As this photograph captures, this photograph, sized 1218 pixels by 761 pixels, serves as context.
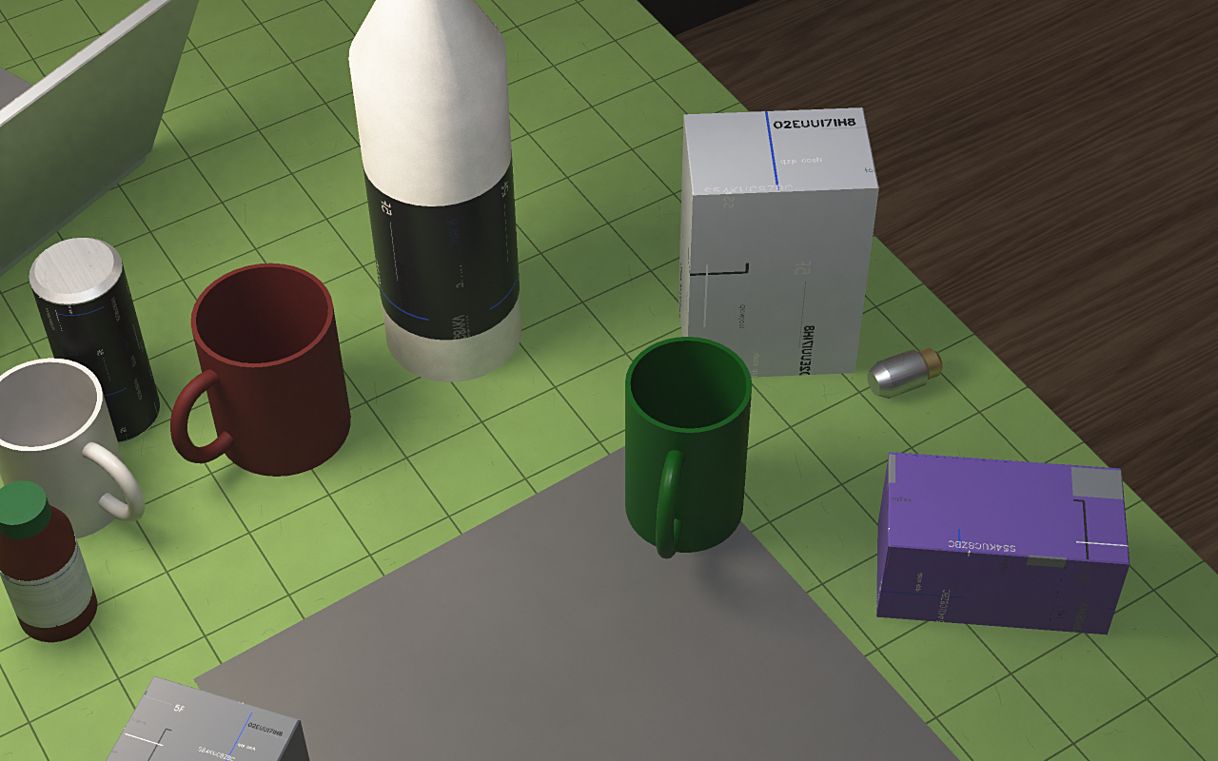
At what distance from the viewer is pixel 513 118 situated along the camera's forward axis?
144.5 centimetres

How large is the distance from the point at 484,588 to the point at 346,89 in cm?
45.5

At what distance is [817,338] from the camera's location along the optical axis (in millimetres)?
1257

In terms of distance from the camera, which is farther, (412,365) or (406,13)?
(412,365)

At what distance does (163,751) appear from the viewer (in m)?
0.87

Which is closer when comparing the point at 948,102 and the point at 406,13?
the point at 406,13

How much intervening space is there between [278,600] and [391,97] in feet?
0.98

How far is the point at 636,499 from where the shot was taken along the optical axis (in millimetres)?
1180

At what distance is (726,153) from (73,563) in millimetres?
438

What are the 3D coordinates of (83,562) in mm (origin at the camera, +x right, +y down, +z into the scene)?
(-297, 103, 1142)

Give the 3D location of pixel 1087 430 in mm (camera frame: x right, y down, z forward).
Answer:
(542, 57, 2293)

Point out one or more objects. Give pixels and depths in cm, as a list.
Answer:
- mug (74, 461): 115.7 cm

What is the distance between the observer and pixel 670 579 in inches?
46.47

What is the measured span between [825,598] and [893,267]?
274 millimetres

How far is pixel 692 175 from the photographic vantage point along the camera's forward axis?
3.833 ft

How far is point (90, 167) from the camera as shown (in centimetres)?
133.0

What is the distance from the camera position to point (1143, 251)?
8.129 feet

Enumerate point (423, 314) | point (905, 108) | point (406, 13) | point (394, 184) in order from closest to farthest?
point (406, 13), point (394, 184), point (423, 314), point (905, 108)
